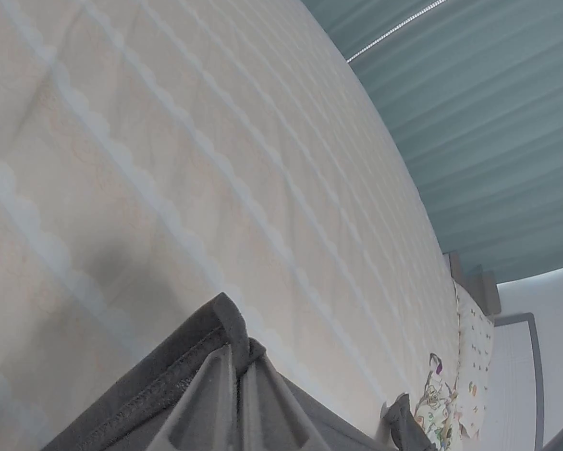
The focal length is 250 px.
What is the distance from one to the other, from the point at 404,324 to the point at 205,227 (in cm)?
49.2

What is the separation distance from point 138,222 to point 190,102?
0.141 m

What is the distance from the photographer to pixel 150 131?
0.590 feet

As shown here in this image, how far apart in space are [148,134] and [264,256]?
0.151m

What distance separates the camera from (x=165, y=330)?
0.484ft

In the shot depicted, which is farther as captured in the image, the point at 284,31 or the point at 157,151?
the point at 284,31

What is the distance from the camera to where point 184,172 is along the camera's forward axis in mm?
196

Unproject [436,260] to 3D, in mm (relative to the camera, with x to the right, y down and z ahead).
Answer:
(668, 145, 998)

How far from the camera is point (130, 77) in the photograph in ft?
0.581

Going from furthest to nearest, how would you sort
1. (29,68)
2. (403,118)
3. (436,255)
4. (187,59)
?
1. (403,118)
2. (436,255)
3. (187,59)
4. (29,68)

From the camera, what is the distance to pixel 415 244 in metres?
0.736

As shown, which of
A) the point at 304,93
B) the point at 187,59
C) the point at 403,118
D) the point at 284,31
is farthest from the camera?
the point at 403,118

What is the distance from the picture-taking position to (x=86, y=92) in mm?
143

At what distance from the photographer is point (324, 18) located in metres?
1.061

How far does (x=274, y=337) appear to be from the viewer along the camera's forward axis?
22.0 centimetres

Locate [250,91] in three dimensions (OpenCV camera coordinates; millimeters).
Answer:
(-36, -179, 309)

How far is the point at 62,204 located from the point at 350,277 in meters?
0.347

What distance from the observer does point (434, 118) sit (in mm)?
1169

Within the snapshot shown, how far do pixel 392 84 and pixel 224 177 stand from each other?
1.311 m

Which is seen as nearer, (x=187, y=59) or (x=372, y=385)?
(x=187, y=59)

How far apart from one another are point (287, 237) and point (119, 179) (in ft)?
0.579

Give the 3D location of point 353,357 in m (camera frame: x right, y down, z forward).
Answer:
(0.102, 0.177, 0.315)

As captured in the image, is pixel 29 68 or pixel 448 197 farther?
pixel 448 197
